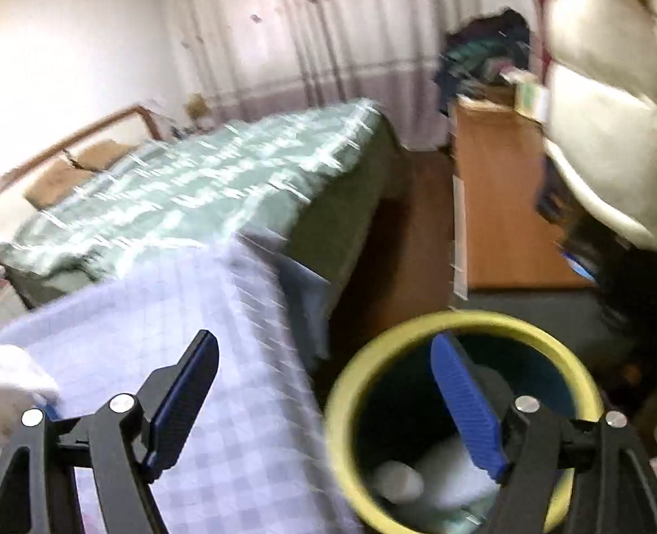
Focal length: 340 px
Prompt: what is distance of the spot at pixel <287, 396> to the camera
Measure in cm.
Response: approx. 26.3 cm

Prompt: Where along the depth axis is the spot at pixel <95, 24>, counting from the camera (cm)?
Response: approx. 185.9 cm

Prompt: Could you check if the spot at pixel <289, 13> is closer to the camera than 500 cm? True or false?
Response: true

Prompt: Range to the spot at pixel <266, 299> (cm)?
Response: approx. 37.3 cm

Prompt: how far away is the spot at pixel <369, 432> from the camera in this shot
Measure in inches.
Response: approx. 12.2 in

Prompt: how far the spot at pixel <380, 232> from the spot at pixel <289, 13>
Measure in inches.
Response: approx. 83.1 in

